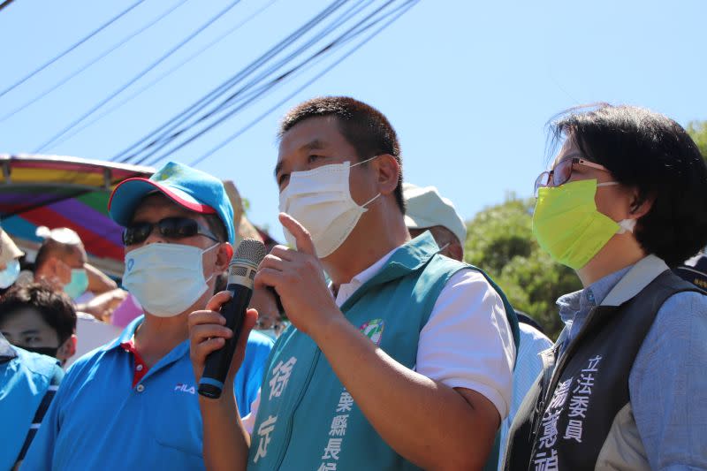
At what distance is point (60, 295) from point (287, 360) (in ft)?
8.10

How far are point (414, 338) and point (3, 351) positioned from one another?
2.37m

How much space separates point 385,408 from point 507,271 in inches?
680

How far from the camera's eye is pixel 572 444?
2227mm

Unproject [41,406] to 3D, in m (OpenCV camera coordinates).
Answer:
(-1.49, 0.82, 3.86)

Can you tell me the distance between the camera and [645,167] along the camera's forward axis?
2.62m

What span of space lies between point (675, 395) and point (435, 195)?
2809mm

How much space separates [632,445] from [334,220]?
127 centimetres

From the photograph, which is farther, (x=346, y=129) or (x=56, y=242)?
(x=56, y=242)

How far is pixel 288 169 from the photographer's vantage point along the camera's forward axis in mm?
3029

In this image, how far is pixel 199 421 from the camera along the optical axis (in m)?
3.17

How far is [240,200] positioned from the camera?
8.64m

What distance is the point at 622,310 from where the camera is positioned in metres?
2.45

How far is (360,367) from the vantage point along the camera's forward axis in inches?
84.3

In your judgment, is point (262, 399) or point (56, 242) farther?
point (56, 242)

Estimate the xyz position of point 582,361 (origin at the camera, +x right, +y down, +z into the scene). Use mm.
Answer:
(684, 377, 2416)

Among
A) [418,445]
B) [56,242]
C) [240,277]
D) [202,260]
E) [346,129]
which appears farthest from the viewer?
[56,242]

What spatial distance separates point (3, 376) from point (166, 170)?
4.08 feet

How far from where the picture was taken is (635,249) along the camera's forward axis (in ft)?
8.73

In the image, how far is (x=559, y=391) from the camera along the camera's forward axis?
2.44 metres

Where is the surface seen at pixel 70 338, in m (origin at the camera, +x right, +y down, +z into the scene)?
(-1.69, 0.61, 4.84)

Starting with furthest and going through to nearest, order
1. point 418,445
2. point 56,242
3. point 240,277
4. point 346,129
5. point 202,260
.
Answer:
point 56,242, point 202,260, point 346,129, point 240,277, point 418,445

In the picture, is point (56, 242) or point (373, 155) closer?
point (373, 155)
